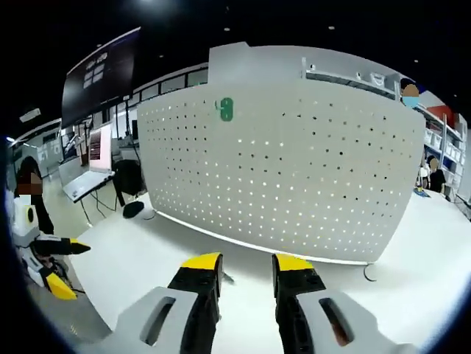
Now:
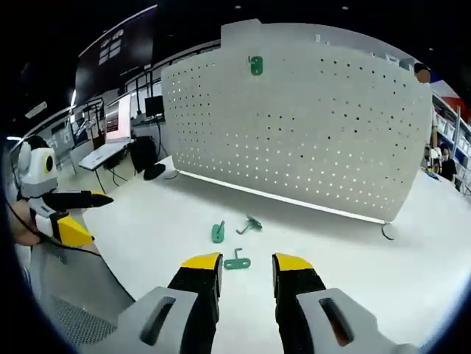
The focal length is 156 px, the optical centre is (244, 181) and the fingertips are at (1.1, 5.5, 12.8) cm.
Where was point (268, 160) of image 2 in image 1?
[242, 202]
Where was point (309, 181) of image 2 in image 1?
[286, 224]
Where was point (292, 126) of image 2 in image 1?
[268, 167]
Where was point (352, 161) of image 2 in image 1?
[333, 201]
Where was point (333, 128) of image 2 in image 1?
[312, 168]
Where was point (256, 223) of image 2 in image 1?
[229, 277]
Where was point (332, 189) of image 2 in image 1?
[311, 230]
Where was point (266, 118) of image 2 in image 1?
[241, 159]
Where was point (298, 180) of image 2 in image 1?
[274, 222]
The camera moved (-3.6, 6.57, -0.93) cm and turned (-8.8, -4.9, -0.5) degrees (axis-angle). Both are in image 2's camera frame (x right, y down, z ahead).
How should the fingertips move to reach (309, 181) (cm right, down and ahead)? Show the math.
Same point in image 1: (286, 224)
Lens distortion: too large to triangulate
Estimated depth ~ 33.1 cm
Right of the camera ~ 14.6 cm
Down from the camera ~ 0.1 cm
From the fingertips = (right, down, depth) - fingertips = (14.6, 0.1, 33.1) - (1.1, 5.5, 12.8) = (13.5, -5.4, 20.3) cm
If I closed now, would that point be between the fingertips? no
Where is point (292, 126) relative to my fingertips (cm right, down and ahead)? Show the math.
Same point in image 1: (268, 167)
Lens distortion: too large to triangulate
Estimated depth ~ 28.9 cm
Right of the camera ~ 9.6 cm
Down from the camera ~ -11.0 cm
From the fingertips = (right, down, depth) - fingertips = (9.6, -11.0, 28.9) - (1.1, 5.5, 12.8) = (8.5, -16.5, 16.1) cm
If I closed now, would that point be between the fingertips? no
